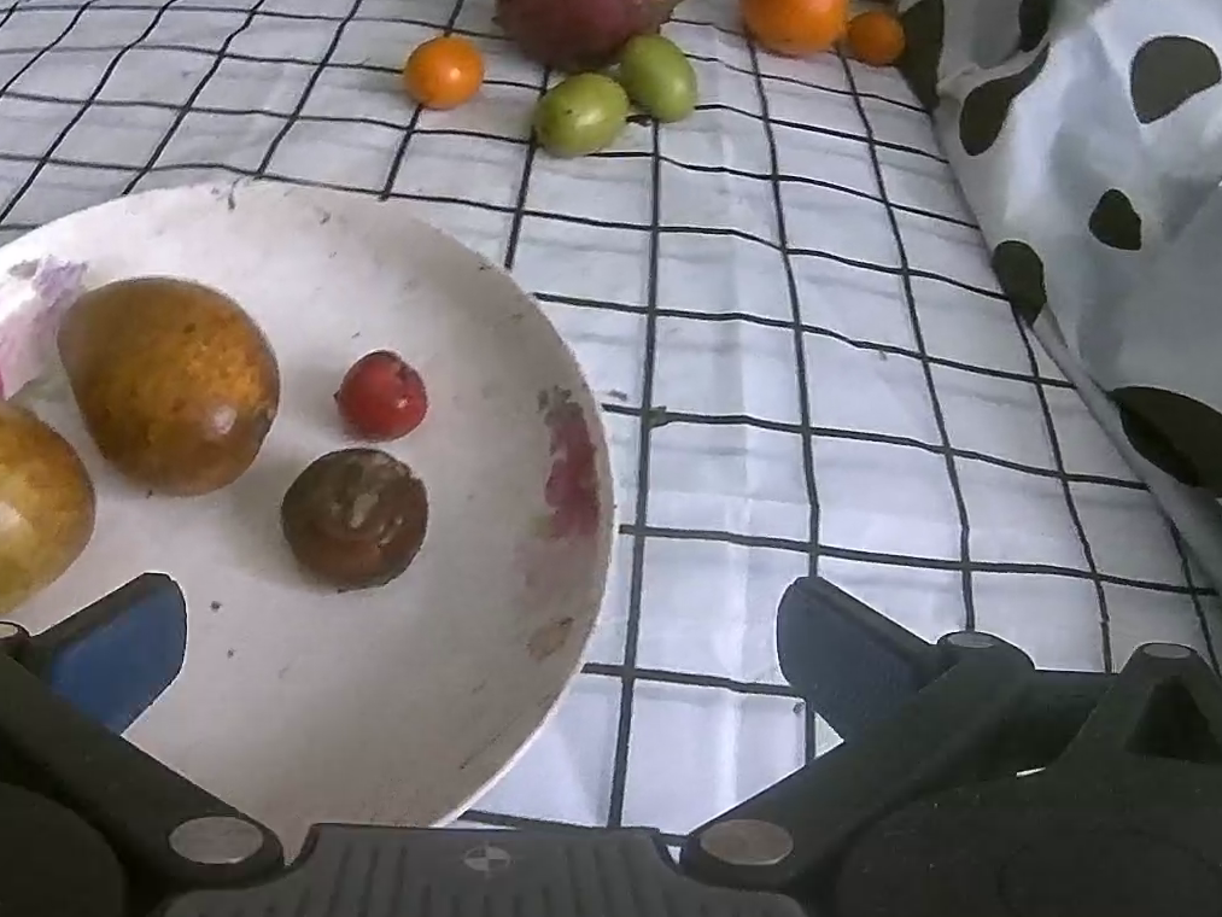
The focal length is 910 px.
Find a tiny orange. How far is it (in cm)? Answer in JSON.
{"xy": [445, 71], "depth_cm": 33.3}
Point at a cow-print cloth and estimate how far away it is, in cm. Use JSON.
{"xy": [1196, 93], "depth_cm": 27.8}
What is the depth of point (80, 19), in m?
0.394
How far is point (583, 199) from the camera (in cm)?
31.6
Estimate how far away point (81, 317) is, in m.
0.223
